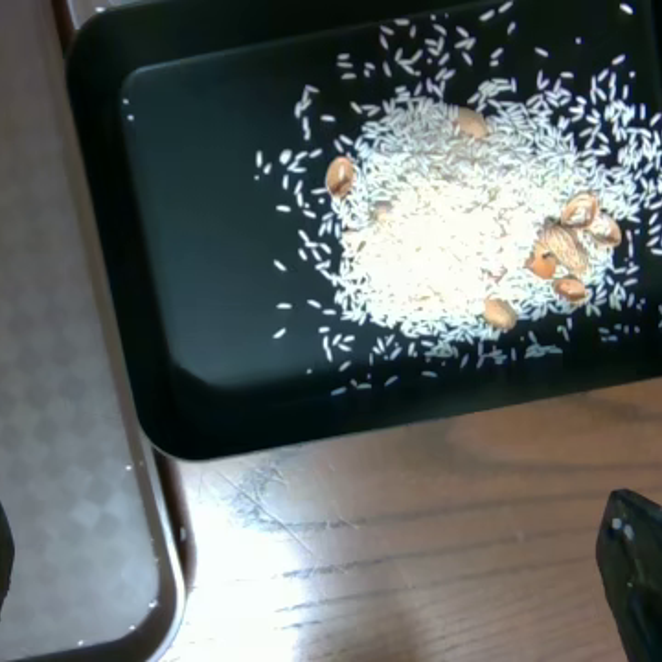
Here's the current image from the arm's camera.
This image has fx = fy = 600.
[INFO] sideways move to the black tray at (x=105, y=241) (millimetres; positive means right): -81
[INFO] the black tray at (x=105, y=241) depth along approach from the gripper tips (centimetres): 17.6
